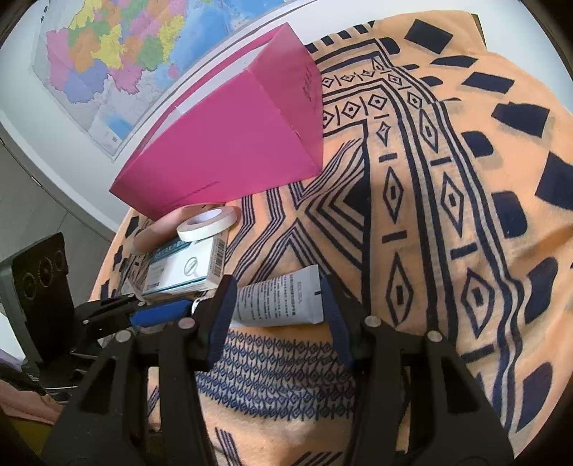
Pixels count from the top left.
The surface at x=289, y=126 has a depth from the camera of 145 mm.
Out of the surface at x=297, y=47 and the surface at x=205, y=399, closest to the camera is the surface at x=205, y=399.
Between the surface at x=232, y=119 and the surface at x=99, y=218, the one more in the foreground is the surface at x=232, y=119.
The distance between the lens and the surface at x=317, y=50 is 264 mm.
